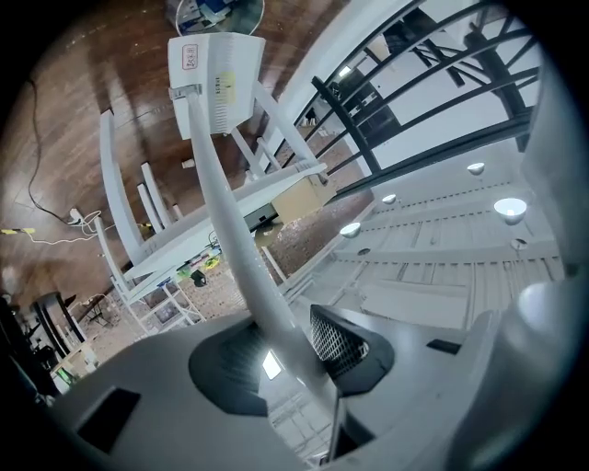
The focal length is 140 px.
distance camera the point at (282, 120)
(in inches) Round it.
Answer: Estimated at 22 in.
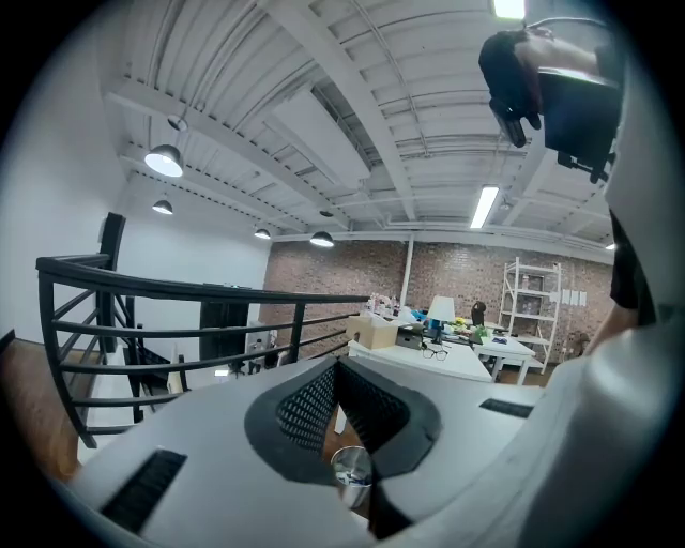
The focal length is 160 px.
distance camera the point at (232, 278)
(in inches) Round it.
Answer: Estimated at 206 in.
